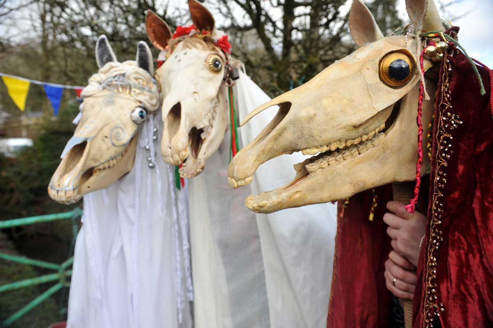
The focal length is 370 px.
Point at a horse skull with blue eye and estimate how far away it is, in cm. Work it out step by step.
Pixel: (107, 124)
Opposite edges: (71, 202), (142, 41)
Size in pixels = √((142 - 71)² + (202 - 41)²) = 176 px
True size ≈ 54.5 cm
Depth = focal length · true size / size in pixels = 370 · 54.5 / 176 = 114.6 cm
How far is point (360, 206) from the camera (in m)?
0.885
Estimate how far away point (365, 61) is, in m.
0.661
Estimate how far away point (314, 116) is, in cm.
63.9
